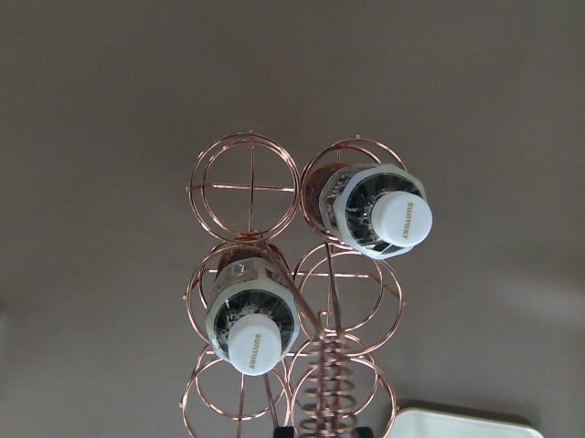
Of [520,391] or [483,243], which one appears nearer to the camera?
[483,243]

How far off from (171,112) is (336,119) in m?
0.190

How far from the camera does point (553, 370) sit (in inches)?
22.85

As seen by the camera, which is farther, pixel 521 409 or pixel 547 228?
pixel 521 409

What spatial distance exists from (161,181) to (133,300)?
0.491ft

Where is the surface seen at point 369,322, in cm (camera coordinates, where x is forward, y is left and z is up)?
(54.8, -9.9, -13.1)

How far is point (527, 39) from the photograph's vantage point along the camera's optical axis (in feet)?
1.630

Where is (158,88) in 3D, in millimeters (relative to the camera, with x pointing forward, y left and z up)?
(478, 151, 149)

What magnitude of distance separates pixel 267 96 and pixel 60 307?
1.163 ft

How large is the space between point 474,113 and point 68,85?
47.0 cm

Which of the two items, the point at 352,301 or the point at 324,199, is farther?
the point at 352,301

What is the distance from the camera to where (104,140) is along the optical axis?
0.485 meters

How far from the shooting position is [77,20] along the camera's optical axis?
461 millimetres

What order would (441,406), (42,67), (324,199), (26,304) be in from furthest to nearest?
(441,406), (26,304), (42,67), (324,199)

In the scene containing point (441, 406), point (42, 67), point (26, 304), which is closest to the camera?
point (42, 67)

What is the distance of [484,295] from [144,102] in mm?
483

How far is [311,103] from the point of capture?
1.618 feet

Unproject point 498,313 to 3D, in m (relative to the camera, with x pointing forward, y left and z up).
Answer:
(0.560, -0.271, -0.121)

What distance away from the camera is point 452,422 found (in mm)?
557

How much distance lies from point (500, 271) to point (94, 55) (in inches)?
21.77

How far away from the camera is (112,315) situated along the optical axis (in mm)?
517

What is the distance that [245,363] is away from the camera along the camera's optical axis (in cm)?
24.7

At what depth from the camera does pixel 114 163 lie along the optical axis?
1.606 ft
